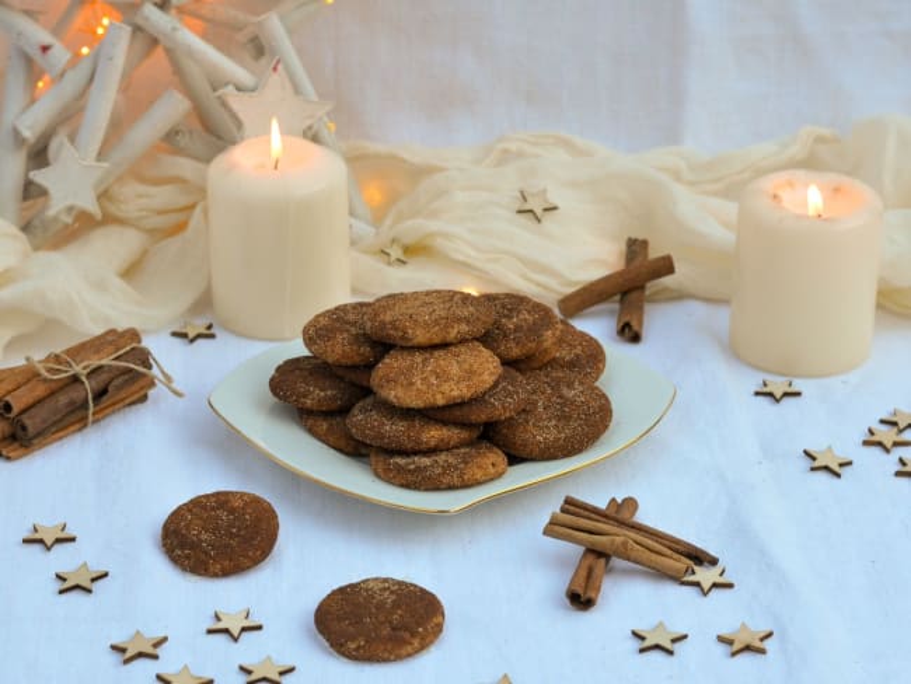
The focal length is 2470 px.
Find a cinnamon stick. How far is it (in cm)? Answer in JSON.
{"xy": [638, 527], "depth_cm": 109.0}
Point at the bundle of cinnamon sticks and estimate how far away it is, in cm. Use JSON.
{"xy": [617, 544], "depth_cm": 106.6}
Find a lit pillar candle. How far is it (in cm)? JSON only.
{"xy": [278, 234], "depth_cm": 124.3}
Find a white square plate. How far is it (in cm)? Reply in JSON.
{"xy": [356, 473], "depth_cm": 110.6}
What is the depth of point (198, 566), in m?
1.065
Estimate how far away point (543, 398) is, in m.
1.135
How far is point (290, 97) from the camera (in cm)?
131.2
